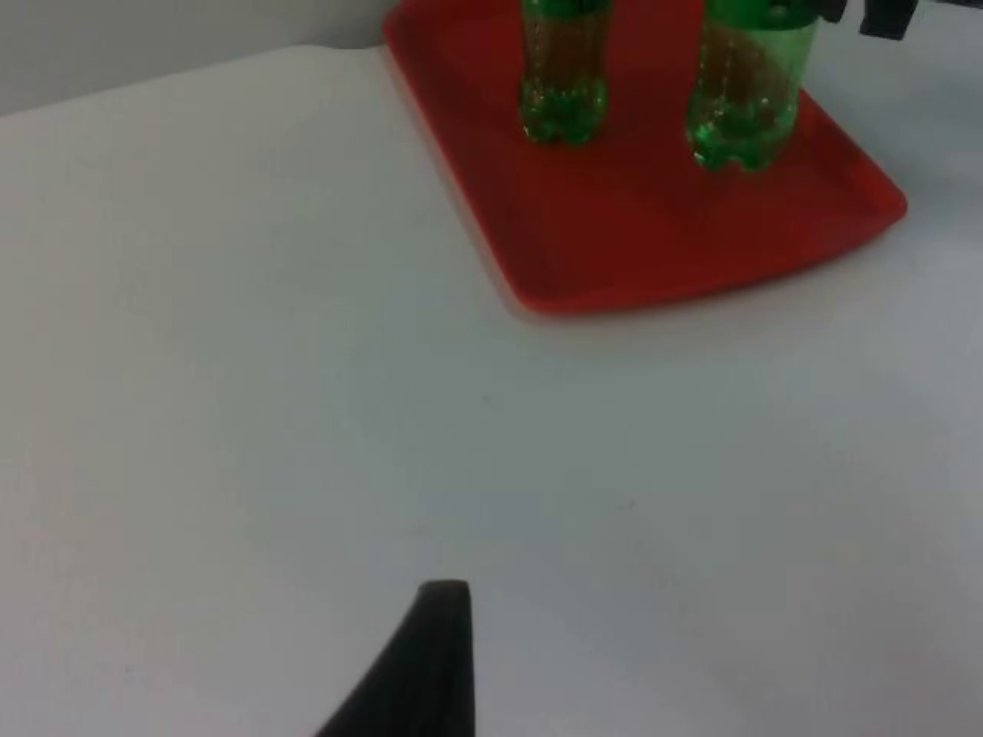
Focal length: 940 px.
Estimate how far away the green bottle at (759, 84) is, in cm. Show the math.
Actual size ≈ 5.8 cm
Endpoints: (698, 74), (798, 91)
Size in pixels = √((798 - 698)² + (91 - 74)²) = 101 px
Distance from the camera = focal length × actual size / size in pixels = 940 × 5.8 / 101 = 54.0 cm
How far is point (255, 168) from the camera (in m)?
0.631
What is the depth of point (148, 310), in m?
0.546
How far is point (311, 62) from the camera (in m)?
0.712
